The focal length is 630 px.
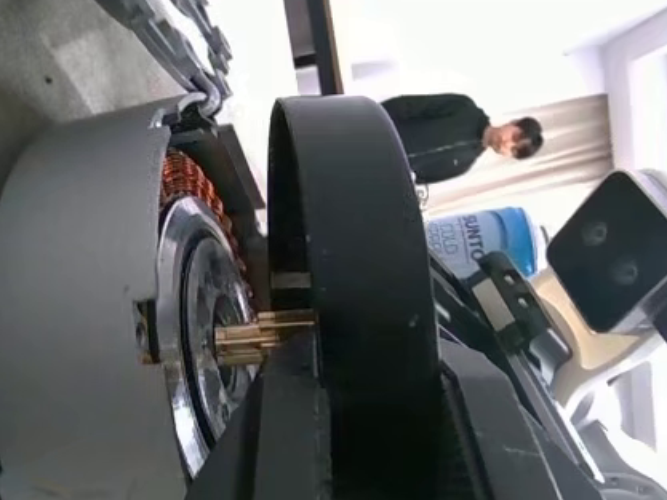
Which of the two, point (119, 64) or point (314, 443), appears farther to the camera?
point (119, 64)

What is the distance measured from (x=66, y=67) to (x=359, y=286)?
86mm

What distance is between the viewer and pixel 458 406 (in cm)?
7.4

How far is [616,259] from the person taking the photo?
0.682ft

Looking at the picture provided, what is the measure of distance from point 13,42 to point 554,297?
7.15 inches

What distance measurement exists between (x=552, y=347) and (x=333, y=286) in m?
0.151

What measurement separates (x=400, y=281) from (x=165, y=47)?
0.064 m

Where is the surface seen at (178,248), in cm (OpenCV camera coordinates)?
(-2.5, 0.0, 10.0)

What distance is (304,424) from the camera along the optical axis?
0.072 metres

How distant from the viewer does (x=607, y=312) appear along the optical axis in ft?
0.677

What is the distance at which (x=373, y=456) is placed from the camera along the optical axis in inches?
3.05

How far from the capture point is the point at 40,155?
0.103 m

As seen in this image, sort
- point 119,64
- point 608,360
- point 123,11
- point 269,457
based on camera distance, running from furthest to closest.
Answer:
point 608,360 → point 119,64 → point 123,11 → point 269,457

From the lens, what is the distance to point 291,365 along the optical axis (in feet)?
0.277

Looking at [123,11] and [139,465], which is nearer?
[139,465]

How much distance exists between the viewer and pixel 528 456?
6.6cm

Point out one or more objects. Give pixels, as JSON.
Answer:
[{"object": "person", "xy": [445, 131]}]

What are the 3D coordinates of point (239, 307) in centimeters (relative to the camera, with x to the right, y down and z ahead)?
(-2.2, 1.4, 14.2)
